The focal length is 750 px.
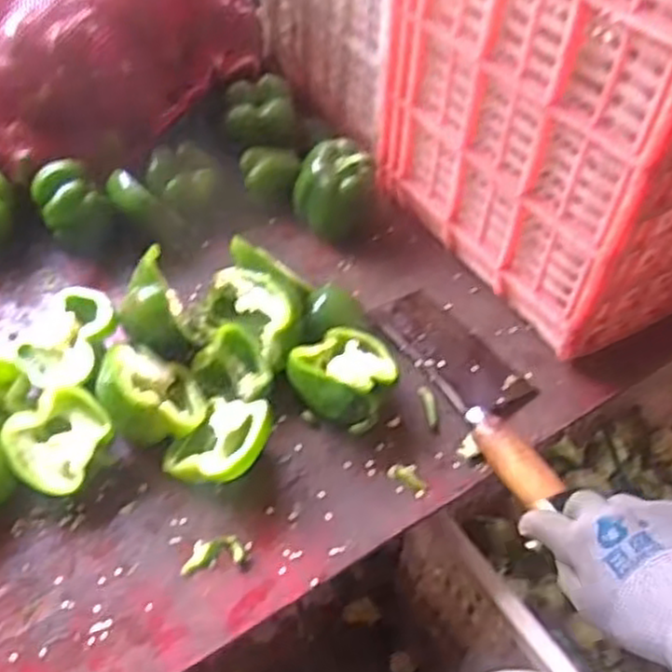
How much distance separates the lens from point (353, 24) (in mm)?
816

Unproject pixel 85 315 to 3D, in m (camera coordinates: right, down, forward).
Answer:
(-0.219, -0.018, 0.640)

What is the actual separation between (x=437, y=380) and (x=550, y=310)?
11.7cm

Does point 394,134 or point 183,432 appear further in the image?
point 394,134

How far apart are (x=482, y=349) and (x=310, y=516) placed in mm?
239

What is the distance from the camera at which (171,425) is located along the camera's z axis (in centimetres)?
57.8

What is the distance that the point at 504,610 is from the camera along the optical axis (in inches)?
24.13

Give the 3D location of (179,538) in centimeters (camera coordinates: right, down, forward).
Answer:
(-11.9, 15.3, 54.9)

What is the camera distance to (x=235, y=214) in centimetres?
80.1

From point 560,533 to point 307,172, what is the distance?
45.0 cm

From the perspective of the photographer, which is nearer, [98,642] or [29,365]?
[98,642]

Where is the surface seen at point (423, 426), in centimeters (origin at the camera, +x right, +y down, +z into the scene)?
(7.4, 7.8, 64.3)

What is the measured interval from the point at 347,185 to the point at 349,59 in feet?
0.602

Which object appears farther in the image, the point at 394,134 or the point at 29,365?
the point at 394,134

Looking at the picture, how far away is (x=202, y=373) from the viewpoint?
0.639 m

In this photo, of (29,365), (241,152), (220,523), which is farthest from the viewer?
(241,152)

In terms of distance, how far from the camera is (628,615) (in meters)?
0.420

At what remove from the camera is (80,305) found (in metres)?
0.647

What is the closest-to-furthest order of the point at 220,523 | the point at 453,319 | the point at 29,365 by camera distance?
the point at 220,523
the point at 29,365
the point at 453,319

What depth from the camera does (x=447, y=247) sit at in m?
0.777

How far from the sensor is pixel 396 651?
84.0cm

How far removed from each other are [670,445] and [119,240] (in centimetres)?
62.1

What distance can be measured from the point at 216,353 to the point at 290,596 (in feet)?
0.692
